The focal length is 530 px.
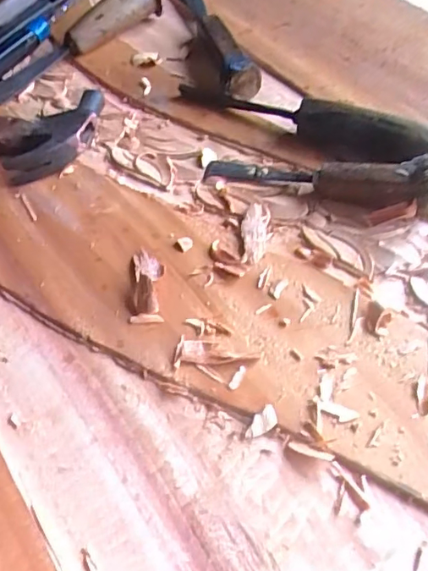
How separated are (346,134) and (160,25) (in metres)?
0.282

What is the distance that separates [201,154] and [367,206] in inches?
5.79

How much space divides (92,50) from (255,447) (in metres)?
0.425

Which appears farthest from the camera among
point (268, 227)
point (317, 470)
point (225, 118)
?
point (225, 118)

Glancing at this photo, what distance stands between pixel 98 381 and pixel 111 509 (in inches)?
3.18

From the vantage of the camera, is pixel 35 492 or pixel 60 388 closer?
pixel 35 492

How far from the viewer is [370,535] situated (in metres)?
0.292

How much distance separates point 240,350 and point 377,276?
114 mm

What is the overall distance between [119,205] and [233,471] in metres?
0.225

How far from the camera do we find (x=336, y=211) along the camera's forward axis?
408mm

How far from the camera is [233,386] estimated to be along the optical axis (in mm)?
338

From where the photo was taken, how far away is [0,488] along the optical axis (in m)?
0.316

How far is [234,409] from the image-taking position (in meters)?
0.332

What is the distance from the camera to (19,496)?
312mm

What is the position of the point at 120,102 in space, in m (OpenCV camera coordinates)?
(-0.089, -0.174, 0.501)

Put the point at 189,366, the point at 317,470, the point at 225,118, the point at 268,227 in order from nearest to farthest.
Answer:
the point at 317,470 → the point at 189,366 → the point at 268,227 → the point at 225,118

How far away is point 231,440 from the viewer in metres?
0.324

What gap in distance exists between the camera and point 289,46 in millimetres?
537

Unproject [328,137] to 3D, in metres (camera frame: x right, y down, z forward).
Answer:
(0.095, -0.122, 0.435)

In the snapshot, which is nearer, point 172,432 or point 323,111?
point 172,432

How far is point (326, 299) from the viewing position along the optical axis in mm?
369

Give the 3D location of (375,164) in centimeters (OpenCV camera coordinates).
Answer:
(12.1, -9.1, 39.6)

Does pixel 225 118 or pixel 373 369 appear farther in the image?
pixel 225 118
